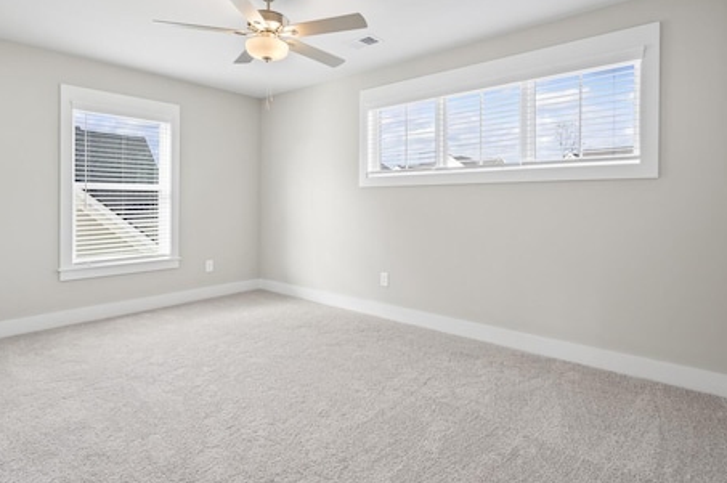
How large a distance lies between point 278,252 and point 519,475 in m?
4.06

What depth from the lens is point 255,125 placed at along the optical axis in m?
5.55

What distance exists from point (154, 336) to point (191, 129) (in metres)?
2.35

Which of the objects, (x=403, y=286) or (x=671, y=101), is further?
(x=403, y=286)

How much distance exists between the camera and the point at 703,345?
2792 mm

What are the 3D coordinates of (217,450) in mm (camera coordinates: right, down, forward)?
(-681, 962, 2112)

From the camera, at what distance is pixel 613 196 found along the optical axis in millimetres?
3066

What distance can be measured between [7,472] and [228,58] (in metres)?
3.41

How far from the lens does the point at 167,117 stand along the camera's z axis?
464 cm

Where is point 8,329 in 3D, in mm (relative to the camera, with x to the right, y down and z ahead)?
(-2998, 736, 3720)

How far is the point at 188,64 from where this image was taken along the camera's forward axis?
420cm

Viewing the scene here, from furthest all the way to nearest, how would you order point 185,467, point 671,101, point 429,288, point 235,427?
point 429,288 → point 671,101 → point 235,427 → point 185,467

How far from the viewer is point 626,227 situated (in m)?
3.03

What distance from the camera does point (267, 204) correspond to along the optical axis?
18.4 ft

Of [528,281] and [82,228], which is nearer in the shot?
[528,281]

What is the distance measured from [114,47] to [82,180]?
4.23 ft

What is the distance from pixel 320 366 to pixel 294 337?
685mm

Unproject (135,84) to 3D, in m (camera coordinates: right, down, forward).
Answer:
(-2.34, -1.62, 4.37)

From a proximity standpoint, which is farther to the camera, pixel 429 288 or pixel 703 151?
pixel 429 288

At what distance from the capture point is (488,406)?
2.60 m

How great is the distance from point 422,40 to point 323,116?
159 cm

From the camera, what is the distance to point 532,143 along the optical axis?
345 cm

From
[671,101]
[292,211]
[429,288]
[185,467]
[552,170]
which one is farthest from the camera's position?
[292,211]
